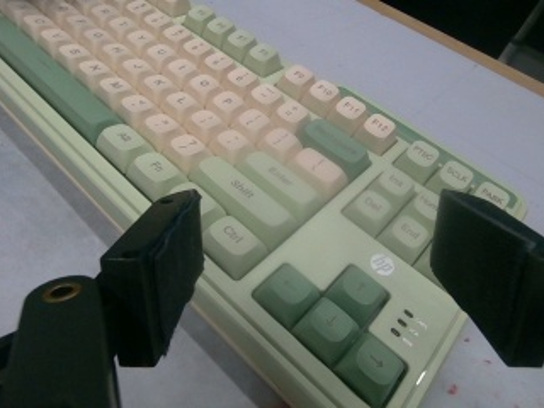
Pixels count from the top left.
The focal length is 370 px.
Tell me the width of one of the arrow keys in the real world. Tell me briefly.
Looks like 0.7 in.
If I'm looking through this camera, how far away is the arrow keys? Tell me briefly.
Close to 5.0 in.
